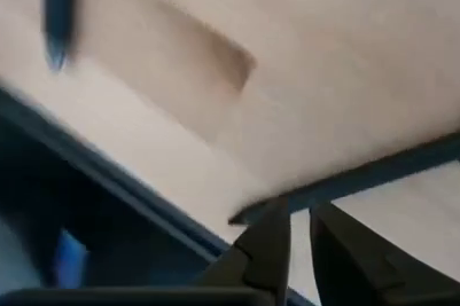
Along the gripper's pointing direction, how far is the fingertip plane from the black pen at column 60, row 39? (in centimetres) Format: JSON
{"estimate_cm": 8.5}
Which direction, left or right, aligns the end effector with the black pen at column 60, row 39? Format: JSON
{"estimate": "left"}
